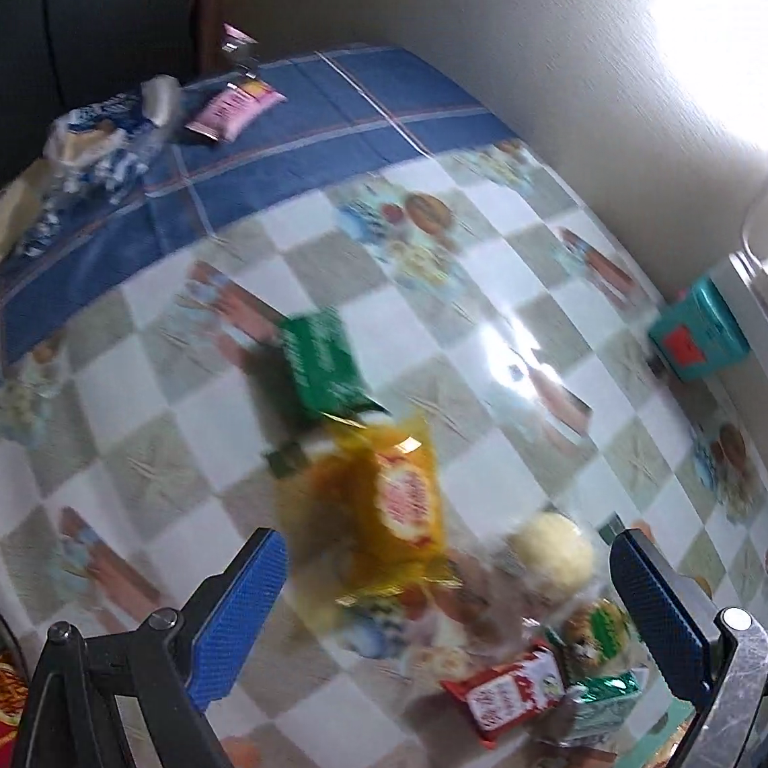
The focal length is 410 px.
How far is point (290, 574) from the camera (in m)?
0.225
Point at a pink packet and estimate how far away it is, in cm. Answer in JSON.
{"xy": [240, 102], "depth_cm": 27.7}
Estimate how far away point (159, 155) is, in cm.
26.9
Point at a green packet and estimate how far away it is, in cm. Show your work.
Position in the image: (326, 376)
Endpoints: (295, 382), (353, 355)
Size in the image = sqrt((353 - 295)**2 + (382 - 355)**2) = 64 px
Physical size ~ 3.9 cm
Depth = focal length * physical size / size in the image = 410 * 3.9 / 64 = 25.0 cm
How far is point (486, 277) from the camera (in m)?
0.335
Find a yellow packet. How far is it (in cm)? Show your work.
Position in the image: (389, 479)
Endpoints: (388, 423), (398, 594)
Size in the image = sqrt((398 - 388)**2 + (594 - 423)**2) = 171 px
Physical size ~ 9.9 cm
Depth = focal length * physical size / size in the image = 410 * 9.9 / 171 = 23.7 cm
